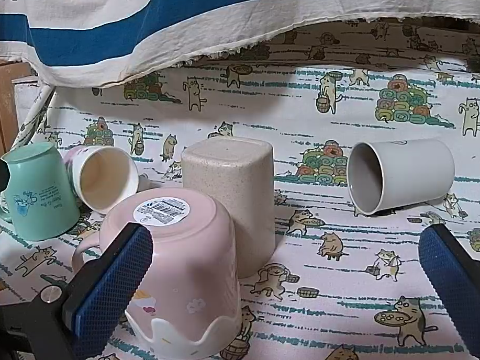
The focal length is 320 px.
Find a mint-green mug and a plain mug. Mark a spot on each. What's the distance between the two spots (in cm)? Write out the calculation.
Mint-green mug: pixel (38, 193), depth: about 25.3 cm
Plain mug: pixel (402, 176), depth: about 31.7 cm
Difference in the image plane: about 37.4 cm
Depth difference = 31.7 - 25.3 = 6.4 cm
Distance = sqrt(difference in the image plane^2 + depth difference^2) = sqrt(37.4^2 + 6.4^2) = 37.9 cm
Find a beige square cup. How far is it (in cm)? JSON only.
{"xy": [232, 198], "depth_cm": 22.8}
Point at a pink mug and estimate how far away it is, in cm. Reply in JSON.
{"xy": [177, 266], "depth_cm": 14.3}
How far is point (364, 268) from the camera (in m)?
0.257
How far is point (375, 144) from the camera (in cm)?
33.6
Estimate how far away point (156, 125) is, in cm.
48.4
